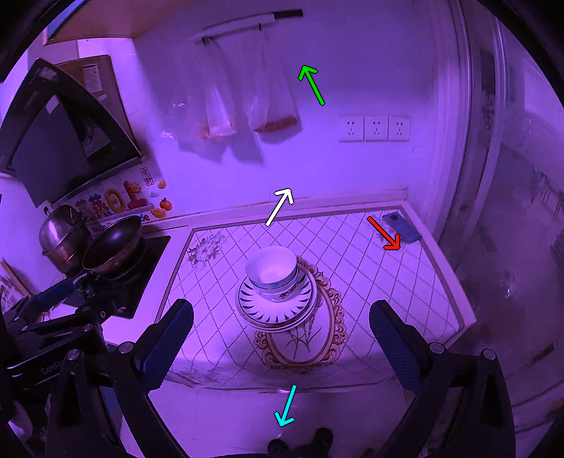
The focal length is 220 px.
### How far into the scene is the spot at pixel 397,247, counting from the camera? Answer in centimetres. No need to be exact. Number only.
60

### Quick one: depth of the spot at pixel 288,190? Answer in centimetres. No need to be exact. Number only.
78

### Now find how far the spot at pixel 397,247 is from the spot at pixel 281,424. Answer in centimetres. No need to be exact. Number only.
102

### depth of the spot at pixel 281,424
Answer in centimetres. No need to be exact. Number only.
81

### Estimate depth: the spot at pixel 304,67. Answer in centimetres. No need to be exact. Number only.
49

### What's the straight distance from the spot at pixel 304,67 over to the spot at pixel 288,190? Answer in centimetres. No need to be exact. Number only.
44

